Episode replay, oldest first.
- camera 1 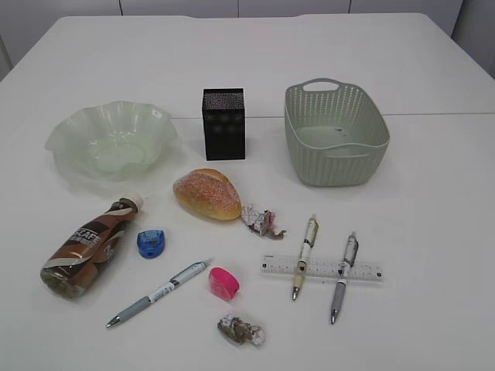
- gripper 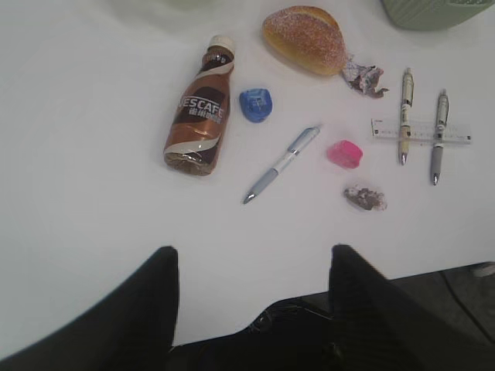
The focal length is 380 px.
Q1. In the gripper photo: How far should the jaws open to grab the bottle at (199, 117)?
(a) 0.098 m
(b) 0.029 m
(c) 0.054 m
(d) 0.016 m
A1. (c) 0.054 m

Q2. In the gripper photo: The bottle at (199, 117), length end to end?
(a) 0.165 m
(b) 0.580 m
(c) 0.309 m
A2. (a) 0.165 m

